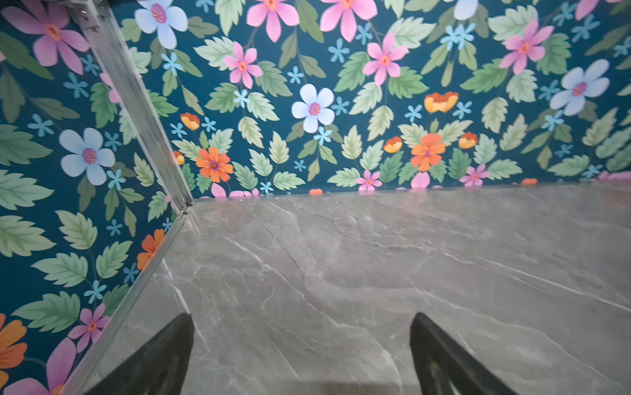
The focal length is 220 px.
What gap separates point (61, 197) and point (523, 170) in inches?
34.37

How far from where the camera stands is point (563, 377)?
24.4 cm

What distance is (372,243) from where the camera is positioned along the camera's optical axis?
40.6 centimetres

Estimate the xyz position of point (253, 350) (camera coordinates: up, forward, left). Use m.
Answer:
(-0.184, 0.286, 0.069)

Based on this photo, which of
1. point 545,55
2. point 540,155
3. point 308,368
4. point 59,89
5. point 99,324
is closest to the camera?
point 308,368

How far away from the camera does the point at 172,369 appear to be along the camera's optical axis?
8.5 cm

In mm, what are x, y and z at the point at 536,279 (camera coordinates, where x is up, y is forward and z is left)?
(-114, 332, -347)

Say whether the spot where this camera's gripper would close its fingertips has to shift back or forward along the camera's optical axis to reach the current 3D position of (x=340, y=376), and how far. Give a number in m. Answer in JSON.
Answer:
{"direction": "forward", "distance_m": 0.163}

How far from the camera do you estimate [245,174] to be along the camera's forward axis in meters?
0.53

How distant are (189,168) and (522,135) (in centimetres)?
74.2

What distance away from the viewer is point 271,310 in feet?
1.06

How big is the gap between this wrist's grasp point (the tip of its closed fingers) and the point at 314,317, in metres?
0.24

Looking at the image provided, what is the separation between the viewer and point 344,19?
0.37 metres

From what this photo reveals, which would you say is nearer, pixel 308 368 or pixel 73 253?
pixel 308 368

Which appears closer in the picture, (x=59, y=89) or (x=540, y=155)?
(x=59, y=89)

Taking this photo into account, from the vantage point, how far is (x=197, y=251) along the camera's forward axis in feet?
1.38

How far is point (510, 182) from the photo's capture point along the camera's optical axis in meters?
0.53

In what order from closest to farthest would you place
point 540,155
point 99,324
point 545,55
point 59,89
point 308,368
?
point 308,368 < point 59,89 < point 99,324 < point 545,55 < point 540,155

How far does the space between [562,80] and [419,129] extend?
0.829 ft

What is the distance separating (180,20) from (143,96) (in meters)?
0.16

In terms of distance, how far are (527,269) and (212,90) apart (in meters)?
0.62

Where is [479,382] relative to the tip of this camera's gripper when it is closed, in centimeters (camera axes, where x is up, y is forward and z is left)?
(0.5, -3.5, -4.7)

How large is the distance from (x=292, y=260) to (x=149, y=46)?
0.44m

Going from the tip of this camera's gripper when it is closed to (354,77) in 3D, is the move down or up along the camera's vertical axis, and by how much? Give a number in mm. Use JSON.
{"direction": "up", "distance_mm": 263}

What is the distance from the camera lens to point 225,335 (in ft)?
0.99

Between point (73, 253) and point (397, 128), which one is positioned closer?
point (73, 253)

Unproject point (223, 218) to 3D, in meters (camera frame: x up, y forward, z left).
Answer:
(-0.041, 0.491, 0.184)
